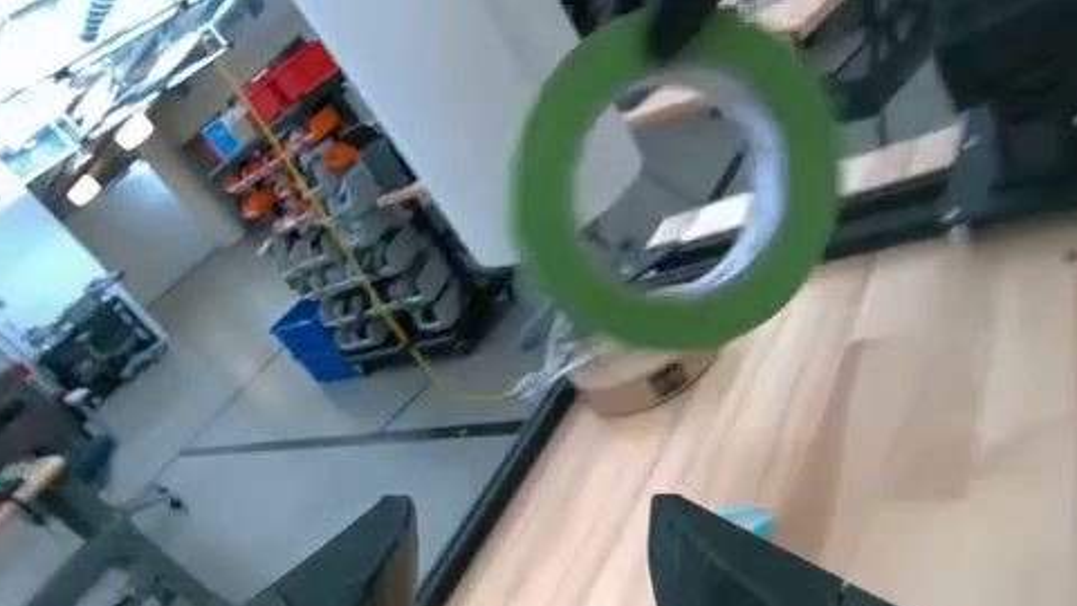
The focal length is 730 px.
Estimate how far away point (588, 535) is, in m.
0.54
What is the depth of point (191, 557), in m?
3.61
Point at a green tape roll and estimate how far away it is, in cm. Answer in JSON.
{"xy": [703, 313], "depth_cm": 26.5}
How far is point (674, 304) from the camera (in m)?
0.27
